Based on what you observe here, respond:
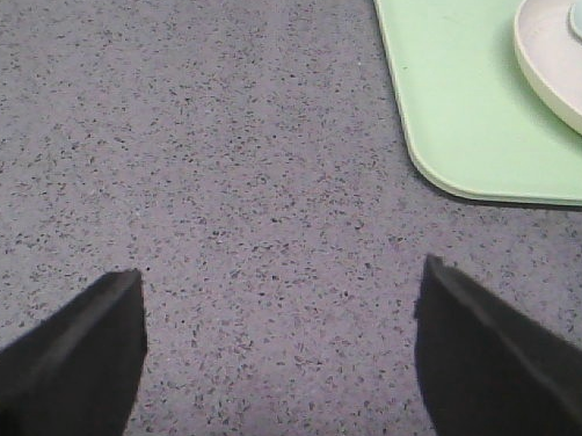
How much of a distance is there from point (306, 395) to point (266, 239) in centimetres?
7.9

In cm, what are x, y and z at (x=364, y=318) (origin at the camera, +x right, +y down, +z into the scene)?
(3.5, 4.7, 27.5)

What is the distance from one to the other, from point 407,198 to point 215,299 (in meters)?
0.124

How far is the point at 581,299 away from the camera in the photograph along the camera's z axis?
30.0 cm

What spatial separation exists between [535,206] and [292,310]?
160mm

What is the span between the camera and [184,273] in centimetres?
27.4

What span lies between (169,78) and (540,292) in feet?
0.804

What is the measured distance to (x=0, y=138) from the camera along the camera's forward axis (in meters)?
0.305

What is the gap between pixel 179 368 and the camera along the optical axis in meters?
0.248

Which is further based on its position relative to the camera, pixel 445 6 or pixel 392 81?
pixel 445 6

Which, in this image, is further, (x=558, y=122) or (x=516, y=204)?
(x=558, y=122)

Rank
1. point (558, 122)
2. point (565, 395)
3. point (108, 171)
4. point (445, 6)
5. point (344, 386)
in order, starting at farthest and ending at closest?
point (445, 6)
point (558, 122)
point (108, 171)
point (344, 386)
point (565, 395)

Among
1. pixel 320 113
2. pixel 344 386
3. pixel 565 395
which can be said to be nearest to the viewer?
pixel 565 395

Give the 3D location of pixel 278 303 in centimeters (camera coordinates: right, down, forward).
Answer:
(-0.6, 4.0, 27.2)

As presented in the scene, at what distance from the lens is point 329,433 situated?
0.243 m

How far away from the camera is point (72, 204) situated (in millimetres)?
287

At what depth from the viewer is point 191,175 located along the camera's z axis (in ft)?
1.012

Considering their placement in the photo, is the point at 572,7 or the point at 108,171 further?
the point at 572,7

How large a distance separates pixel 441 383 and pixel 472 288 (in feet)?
0.060

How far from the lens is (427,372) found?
0.372ft

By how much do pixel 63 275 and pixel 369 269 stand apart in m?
0.147

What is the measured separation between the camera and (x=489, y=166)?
0.344 metres

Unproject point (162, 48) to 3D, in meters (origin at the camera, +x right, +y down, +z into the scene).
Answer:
(-0.085, -0.112, 0.368)
